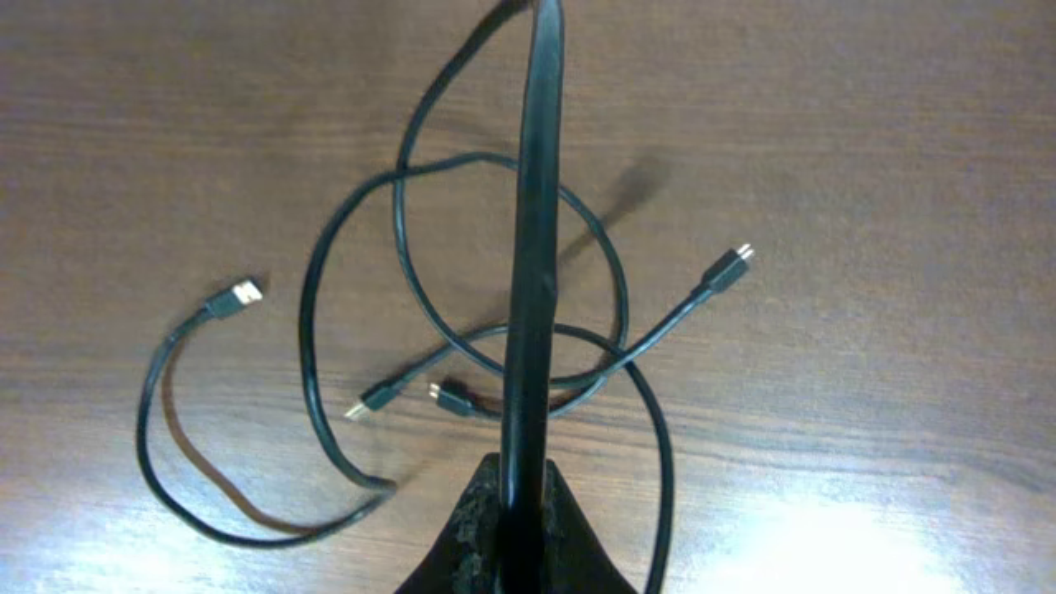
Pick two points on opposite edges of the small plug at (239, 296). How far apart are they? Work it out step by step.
True span ≈ 3.4 cm
Edges: (210, 311), (258, 287)
Span in the image = sqrt((258 - 210)^2 + (311 - 287)^2) = 54 px
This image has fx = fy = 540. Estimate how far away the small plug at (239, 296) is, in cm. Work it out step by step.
Depth = focal length * true span / span in the image = 540 * 3.4 / 54 = 34.0 cm
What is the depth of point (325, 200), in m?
0.333
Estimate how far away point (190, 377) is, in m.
0.344
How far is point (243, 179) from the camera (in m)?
0.339
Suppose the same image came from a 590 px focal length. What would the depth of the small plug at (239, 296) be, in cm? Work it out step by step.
Depth = focal length * true span / span in the image = 590 * 3.4 / 54 = 37.1 cm
